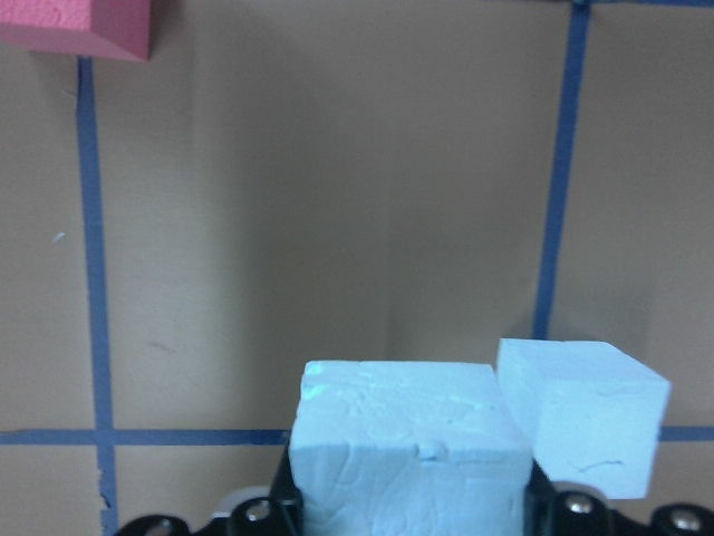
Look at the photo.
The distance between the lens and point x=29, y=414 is 11.0 inches.
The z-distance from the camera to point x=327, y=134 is 10.4 inches.
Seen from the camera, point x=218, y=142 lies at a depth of 10.4 inches.
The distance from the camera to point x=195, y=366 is 11.1 inches.
